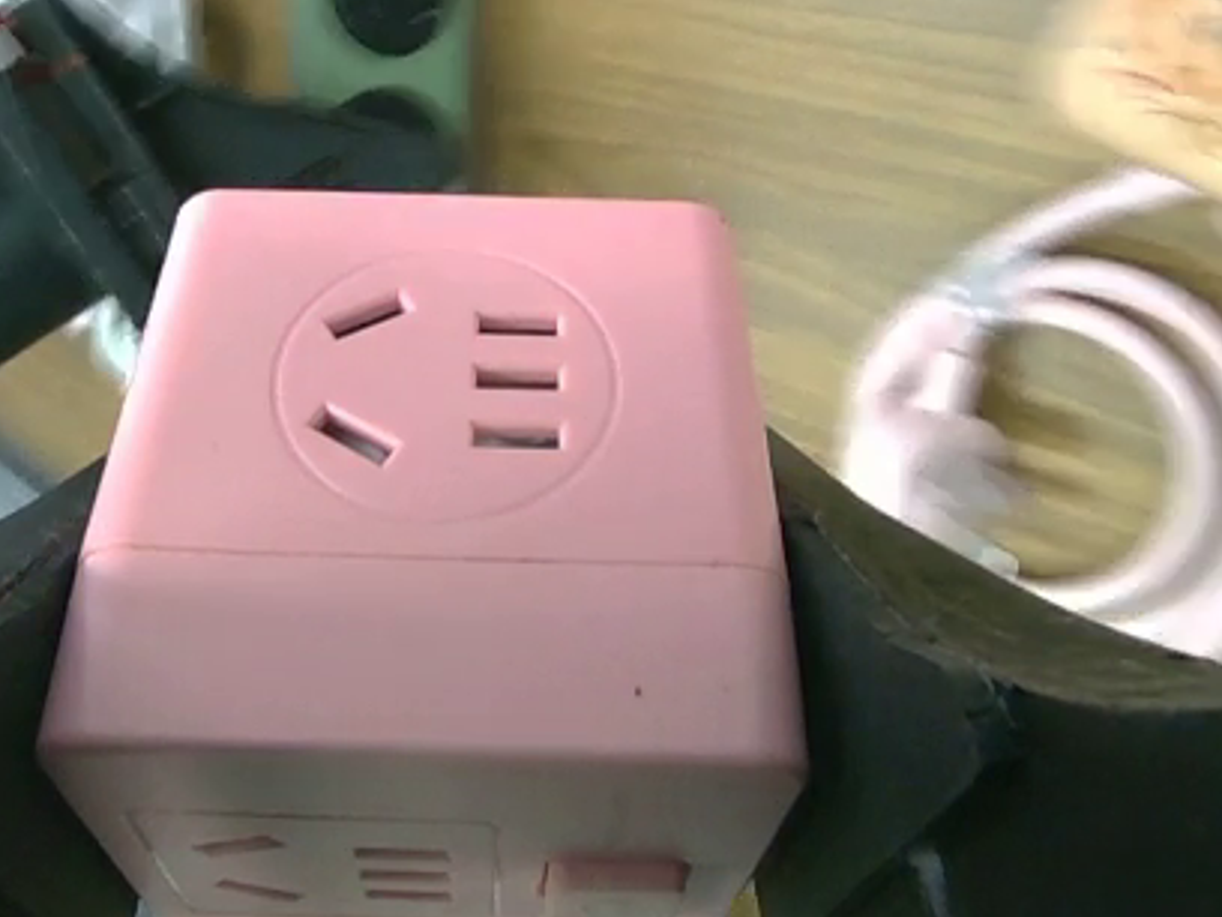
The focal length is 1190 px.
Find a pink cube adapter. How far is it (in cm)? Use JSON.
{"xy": [432, 516], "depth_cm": 10.0}
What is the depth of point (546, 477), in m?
0.103
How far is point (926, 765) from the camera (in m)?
0.072
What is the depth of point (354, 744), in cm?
8.8
